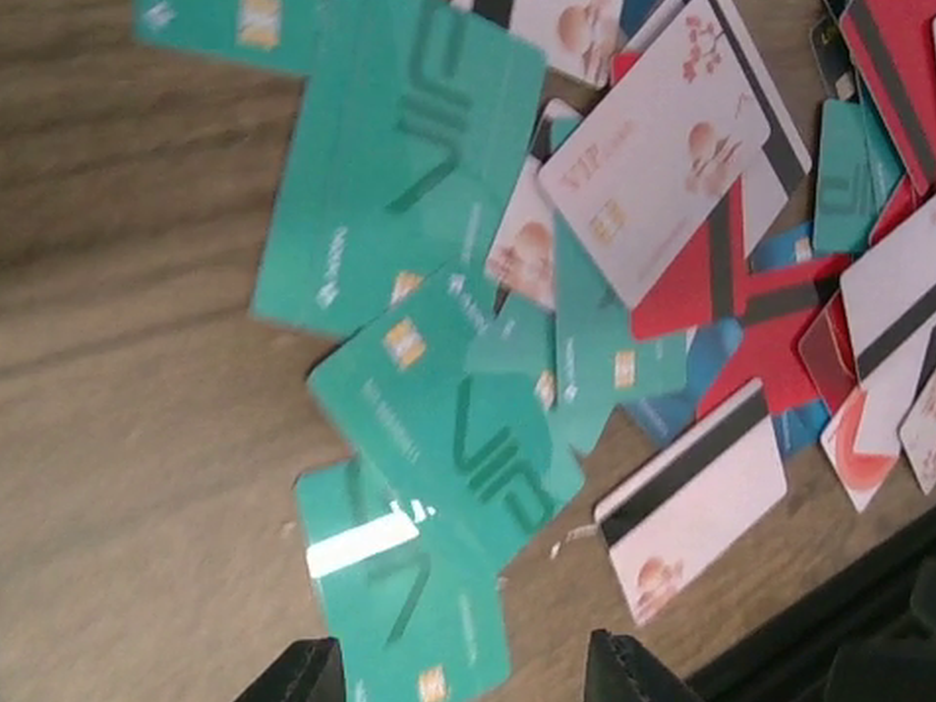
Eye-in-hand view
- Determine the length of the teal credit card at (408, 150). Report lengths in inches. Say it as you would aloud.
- Three inches.
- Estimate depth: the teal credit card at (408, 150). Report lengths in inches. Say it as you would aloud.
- Eight inches.
